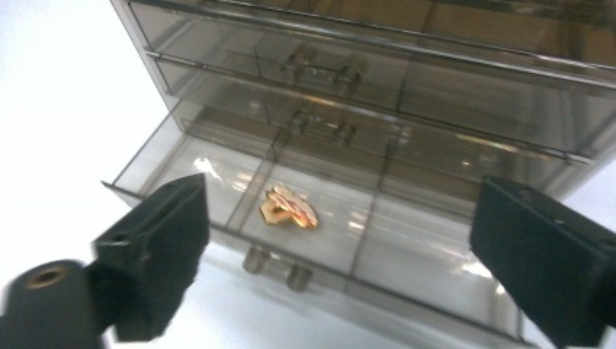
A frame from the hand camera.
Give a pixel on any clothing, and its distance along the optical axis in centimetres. not found
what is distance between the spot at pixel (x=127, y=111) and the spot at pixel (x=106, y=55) 9 centimetres
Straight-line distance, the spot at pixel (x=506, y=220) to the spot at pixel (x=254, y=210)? 15 centimetres
